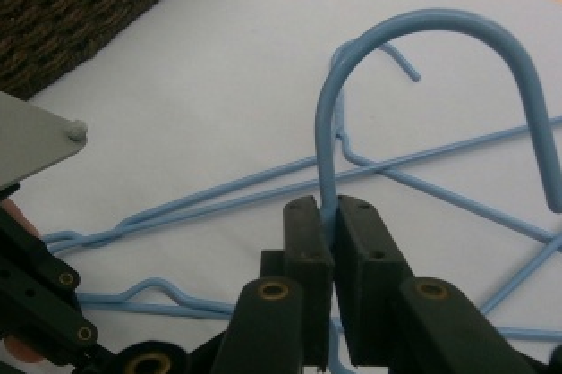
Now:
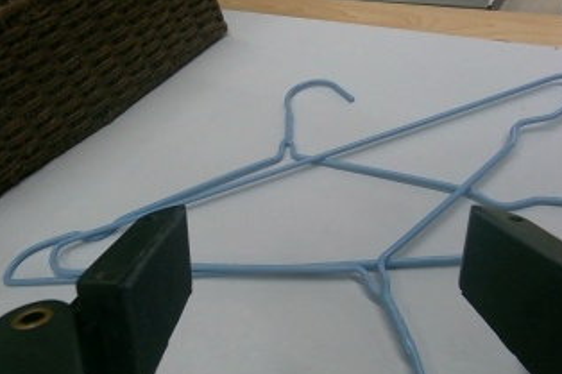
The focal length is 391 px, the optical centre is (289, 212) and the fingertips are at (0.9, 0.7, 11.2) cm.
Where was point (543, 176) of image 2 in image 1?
out of view
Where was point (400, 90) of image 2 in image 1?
[477, 74]
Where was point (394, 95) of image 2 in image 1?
[471, 81]
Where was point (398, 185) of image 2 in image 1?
[477, 219]
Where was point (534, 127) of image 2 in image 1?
out of view
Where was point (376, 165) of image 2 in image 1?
[452, 186]
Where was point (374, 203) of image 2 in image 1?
[451, 241]
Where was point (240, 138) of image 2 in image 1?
[275, 115]
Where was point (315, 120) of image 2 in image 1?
[371, 102]
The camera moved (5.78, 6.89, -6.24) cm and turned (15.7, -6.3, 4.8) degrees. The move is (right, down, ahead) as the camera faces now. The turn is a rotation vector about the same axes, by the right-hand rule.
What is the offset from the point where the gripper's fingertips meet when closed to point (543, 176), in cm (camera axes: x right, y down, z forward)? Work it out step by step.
In image 1: out of view, so can't triangulate
Depth ≈ 23.8 cm
Right of the camera = (x − centre x) × depth ÷ focal length = (543 − 289) × 23.8 ÷ 391 = 15.5 cm
Down from the camera = (y − centre y) × depth ÷ focal length = (176 − 212) × 23.8 ÷ 391 = -2.2 cm
From the fingertips = (right, down, depth) − fingertips = (15.5, -2.2, 23.8) − (0.9, 0.7, 11.2) = (14.6, -2.9, 12.6) cm
Between the fingers? no
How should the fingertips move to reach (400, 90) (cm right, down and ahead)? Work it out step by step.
In image 1: (477, 74)
Lens distortion: small
Without the rotation = (477, 74) rotated by (-15.7, 6.3, -4.8) degrees = (511, 165)
Shift in x = 511 − 400 = 111 px
Pixels from centre = 511 − 289 = 222 px
Depth = (focal length × move right − pixels from centre × move ahead) ÷ shift = (391 × 5.78 − 222 × (-6.24)) ÷ 111 = (2259.98 − (-1385.28)) ÷ 111 = 3645.26 ÷ 111 = 32.8 cm
Right of the camera = (x − centre x) × depth ÷ focal length = (400 − 289) × 32.8 ÷ 391 = 9.3 cm
Down from the camera = (y − centre y) × depth ÷ focal length = (90 − 212) × 32.8 ÷ 391 = -10.2 cm
From the fingertips = (right, down, depth) − fingertips = (9.3, -10.2, 32.8) − (0.9, 0.7, 11.2) = (8.4, -10.9, 21.6) cm
Between the fingers? no
